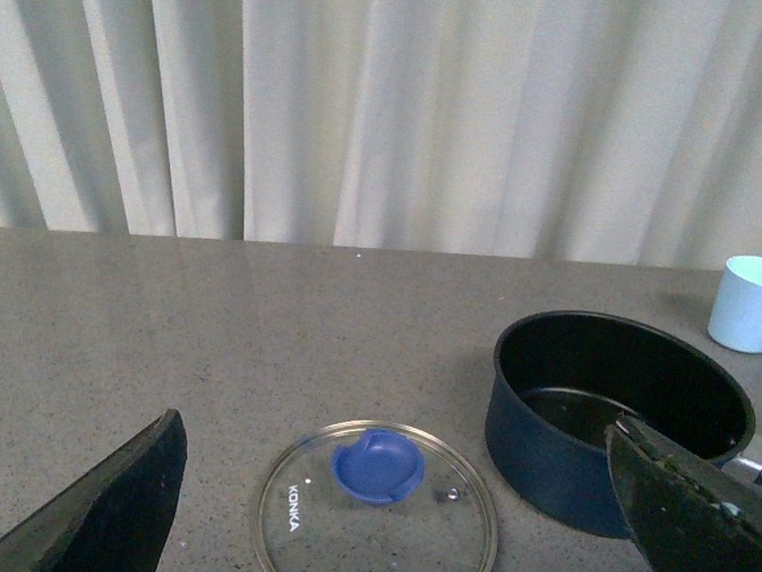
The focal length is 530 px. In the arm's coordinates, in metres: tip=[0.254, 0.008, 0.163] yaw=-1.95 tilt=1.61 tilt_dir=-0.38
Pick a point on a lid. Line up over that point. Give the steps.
Lid: pixel (375, 525)
Where the gripper would land: below the image
Error right in the image ≈ 0.020 m
Error up in the image ≈ 0.168 m
Image right, in the arm's axes = (cos(yaw), sin(yaw)) = (cos(-1.95), sin(-1.95)) = (-0.370, -0.929)
Image up, in the arm's axes = (-sin(yaw), cos(yaw)) = (0.929, -0.370)
Move = error right × image right + error up × image up = 0.020 × (-0.370, -0.929) + 0.168 × (0.929, -0.370) = (0.149, -0.081) m
Target = tip + move = (0.254, 0.008) + (0.149, -0.081) = (0.403, -0.073) m
Distance to move = √(0.149² + (-0.081)²) = 0.170 m
Already lined up (within 0.02 m)? 0.170 ≥ 0.02, so no
